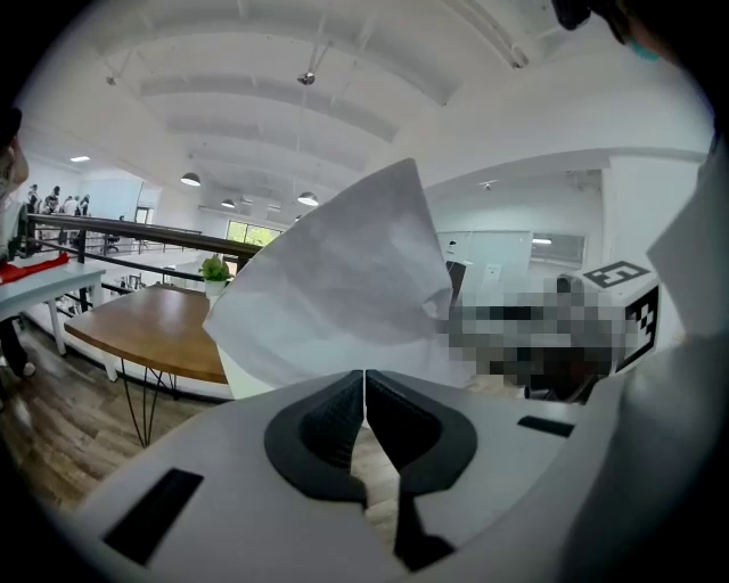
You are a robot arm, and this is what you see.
what is distance of the point at x=222, y=272 to the camera
In metres, please.
0.67 metres
Okay, how far behind the point at x=300, y=423 does the point at x=334, y=136 sit? In metres, please.
2.69 metres
What's the range from the camera to the point at x=238, y=163? In metres, please.
3.41 metres
How much distance separates the camera from the point at x=207, y=231? In metres, please.
4.35 metres
From this vantage point, how far off is the point at x=238, y=170? In metres, please.
3.69 metres
how far is the point at x=207, y=231 from the point at x=334, y=136 in real life
In metres, please.
4.96 metres
